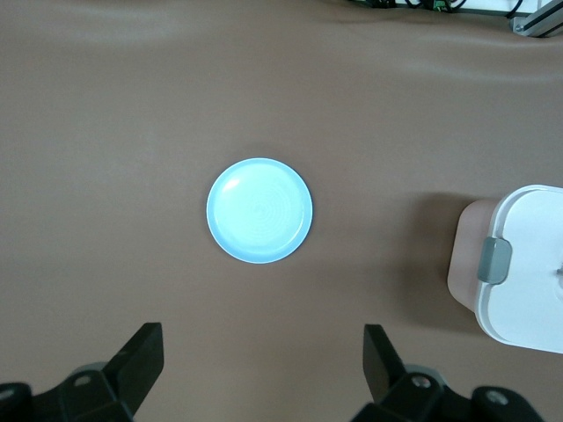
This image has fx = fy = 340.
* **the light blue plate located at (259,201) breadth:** 18.5 centimetres
